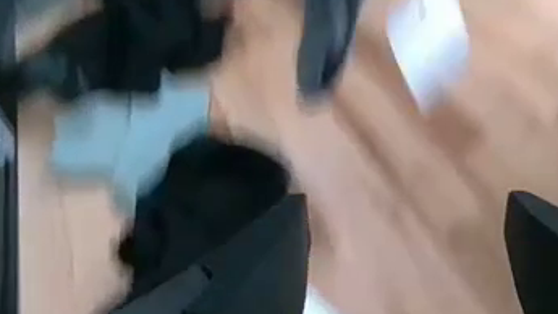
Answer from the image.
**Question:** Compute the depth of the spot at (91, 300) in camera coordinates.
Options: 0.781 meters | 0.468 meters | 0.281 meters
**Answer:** 0.468 meters

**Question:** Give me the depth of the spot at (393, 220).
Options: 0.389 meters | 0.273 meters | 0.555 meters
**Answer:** 0.389 meters

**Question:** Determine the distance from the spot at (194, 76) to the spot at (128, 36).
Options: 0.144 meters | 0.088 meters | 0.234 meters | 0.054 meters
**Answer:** 0.088 meters

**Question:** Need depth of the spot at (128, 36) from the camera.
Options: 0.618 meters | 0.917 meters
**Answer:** 0.618 meters

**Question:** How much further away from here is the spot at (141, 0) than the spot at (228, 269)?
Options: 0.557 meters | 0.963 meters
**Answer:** 0.557 meters

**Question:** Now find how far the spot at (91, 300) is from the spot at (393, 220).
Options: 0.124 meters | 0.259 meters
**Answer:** 0.259 meters

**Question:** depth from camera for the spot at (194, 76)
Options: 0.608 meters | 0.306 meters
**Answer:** 0.608 meters

